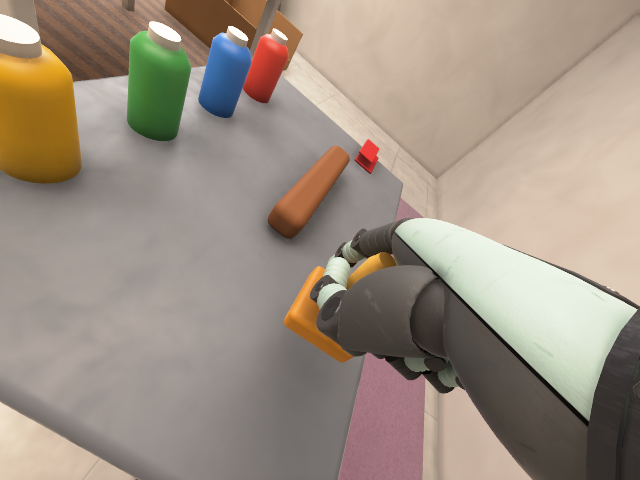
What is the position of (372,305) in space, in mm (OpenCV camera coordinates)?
(17, 21, 82)

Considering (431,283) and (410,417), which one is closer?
(431,283)

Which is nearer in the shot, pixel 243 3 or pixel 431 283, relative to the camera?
pixel 431 283

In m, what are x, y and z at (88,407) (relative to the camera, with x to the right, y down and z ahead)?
(-0.134, 0.097, 0.147)

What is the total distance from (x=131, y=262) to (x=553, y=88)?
11.514ft

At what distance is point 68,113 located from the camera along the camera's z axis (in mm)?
173

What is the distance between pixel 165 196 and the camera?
0.807 ft

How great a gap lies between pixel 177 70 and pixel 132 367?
0.801ft

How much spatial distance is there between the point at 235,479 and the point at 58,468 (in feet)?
2.517

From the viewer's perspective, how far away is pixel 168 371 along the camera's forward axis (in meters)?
0.176

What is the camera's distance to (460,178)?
2769 mm

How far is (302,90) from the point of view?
2.502m

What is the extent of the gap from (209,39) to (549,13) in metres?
2.863

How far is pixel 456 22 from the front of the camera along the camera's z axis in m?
2.432

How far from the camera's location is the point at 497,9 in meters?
2.297

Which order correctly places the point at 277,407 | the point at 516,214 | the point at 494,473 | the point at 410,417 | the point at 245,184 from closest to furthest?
the point at 277,407 < the point at 245,184 < the point at 494,473 < the point at 410,417 < the point at 516,214

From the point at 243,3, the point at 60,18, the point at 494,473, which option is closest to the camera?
the point at 494,473

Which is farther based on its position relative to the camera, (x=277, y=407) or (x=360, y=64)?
(x=360, y=64)

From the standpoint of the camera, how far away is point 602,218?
1217 millimetres

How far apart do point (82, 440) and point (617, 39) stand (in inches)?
142.64

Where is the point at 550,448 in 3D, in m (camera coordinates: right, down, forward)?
(0.037, 0.033, 0.040)

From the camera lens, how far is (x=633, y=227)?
1.084 meters

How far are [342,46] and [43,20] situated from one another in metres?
2.513
